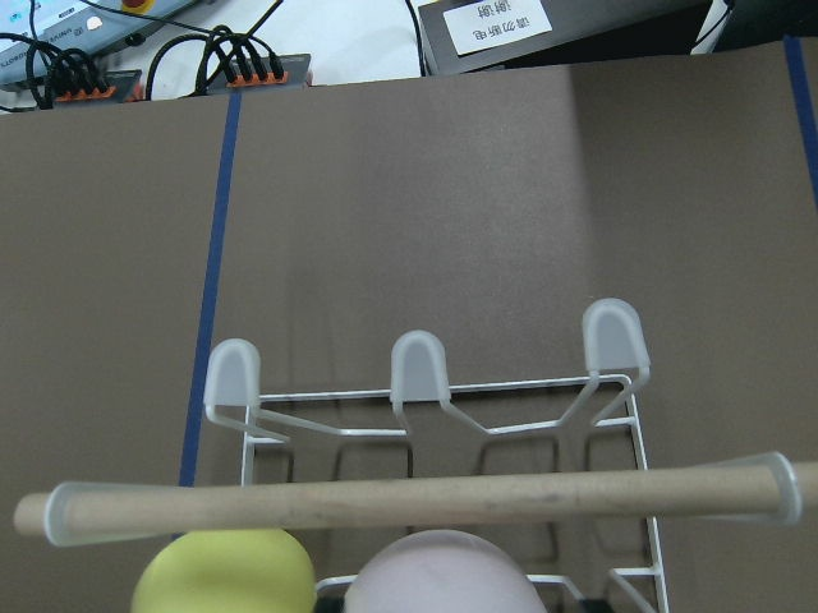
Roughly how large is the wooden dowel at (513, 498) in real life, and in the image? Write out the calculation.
Physical size ≈ 21.3 cm
Opposite edges: (66, 515), (778, 488)
Apparent size = sqrt((778 - 66)^2 + (515 - 488)^2) = 713 px
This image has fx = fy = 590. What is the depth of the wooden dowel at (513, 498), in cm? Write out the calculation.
Distance = focal length * physical size / apparent size = 590 * 21.3 / 713 = 17.6 cm
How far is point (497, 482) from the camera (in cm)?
17.7
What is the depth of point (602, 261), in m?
0.376
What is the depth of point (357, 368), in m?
0.372
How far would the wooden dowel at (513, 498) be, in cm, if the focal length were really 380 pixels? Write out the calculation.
Distance = focal length * physical size / apparent size = 380 * 21.3 / 713 = 11.4 cm
